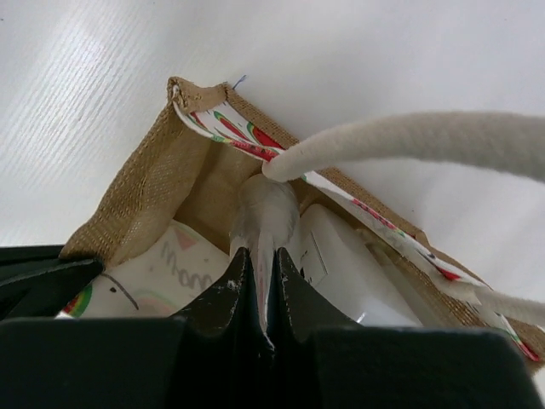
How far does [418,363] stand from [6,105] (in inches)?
13.51

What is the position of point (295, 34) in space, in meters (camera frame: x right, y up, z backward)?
(0.018, 0.135, -0.259)

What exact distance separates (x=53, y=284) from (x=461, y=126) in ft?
0.55

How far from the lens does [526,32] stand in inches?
10.37

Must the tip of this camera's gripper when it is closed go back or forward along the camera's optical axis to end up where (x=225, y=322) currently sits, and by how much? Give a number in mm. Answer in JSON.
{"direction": "back", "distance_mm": 79}

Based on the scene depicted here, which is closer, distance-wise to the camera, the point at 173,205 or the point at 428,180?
the point at 173,205

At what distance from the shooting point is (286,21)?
257mm

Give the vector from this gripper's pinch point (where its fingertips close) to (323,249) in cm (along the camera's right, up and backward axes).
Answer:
(3.6, -0.6, -6.2)

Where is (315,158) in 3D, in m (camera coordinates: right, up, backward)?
(0.013, 0.015, -0.101)

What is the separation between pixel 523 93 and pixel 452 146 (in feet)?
0.95

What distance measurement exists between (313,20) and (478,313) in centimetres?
23.1

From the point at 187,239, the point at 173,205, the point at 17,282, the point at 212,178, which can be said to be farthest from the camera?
the point at 212,178

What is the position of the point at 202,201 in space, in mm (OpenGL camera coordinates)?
(-61, 5, -292)

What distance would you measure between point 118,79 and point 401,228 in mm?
266

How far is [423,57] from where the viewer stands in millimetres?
267

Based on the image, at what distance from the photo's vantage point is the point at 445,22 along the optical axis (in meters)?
0.26

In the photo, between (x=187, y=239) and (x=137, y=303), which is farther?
(x=187, y=239)

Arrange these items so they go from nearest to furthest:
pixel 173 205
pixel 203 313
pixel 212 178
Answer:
1. pixel 203 313
2. pixel 173 205
3. pixel 212 178

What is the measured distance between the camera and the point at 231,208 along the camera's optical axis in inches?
11.59

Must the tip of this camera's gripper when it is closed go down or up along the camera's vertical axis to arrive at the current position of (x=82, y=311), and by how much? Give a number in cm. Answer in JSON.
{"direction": "down", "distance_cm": 3.2}

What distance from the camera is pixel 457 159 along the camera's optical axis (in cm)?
6.2

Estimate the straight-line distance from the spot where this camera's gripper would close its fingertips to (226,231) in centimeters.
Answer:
15.5

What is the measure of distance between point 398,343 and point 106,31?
0.30 m

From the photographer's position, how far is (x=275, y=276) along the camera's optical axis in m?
0.11

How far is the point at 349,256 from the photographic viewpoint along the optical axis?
193 mm

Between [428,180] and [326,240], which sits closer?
[326,240]

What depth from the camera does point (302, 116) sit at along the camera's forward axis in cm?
27.6
